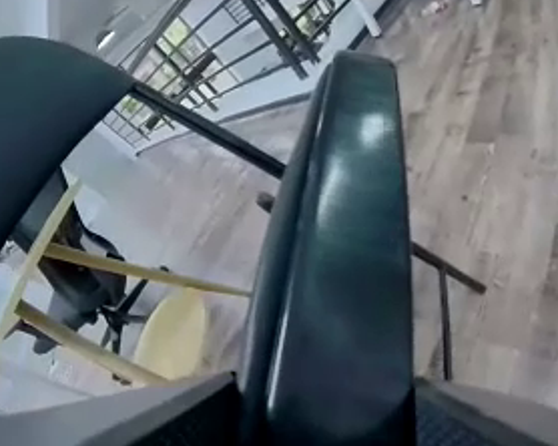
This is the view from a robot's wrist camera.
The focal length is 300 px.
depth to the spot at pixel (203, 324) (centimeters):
76.0
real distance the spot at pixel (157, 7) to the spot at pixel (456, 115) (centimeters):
753.6
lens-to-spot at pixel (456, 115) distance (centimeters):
95.3
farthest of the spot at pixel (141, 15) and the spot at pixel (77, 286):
spot at pixel (141, 15)
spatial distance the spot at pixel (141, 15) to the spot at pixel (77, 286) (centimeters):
708.6
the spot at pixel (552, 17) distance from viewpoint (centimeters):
86.9
